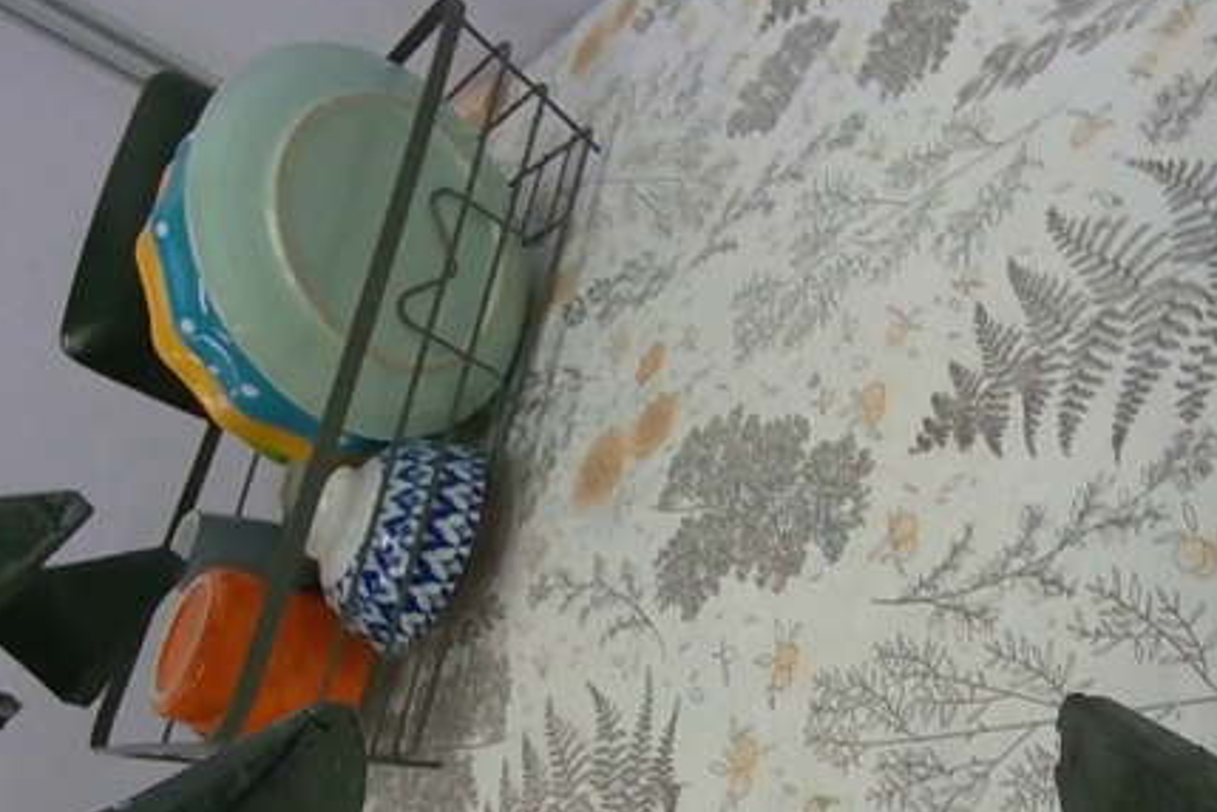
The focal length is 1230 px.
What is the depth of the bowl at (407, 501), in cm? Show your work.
Physical span ≈ 10.0 cm
Edge pixels: (363, 640), (419, 443)
Span in pixels = √((419 − 363)² + (640 − 443)²) = 205 px
Distance from the camera = focal length × physical span ÷ span in pixels = 1230 × 10.0 ÷ 205 = 60.0 cm
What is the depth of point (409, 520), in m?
0.582
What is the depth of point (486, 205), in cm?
65.0
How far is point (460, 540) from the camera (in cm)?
59.2
